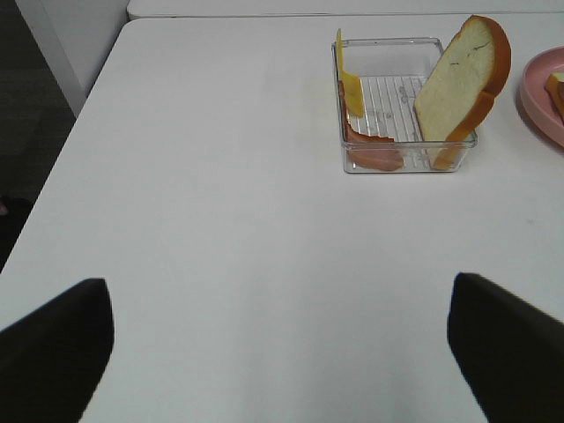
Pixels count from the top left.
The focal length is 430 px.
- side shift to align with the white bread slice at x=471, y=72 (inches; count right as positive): 7.4
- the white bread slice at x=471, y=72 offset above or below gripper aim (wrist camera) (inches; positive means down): -1.2
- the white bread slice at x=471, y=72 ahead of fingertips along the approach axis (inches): 12.9
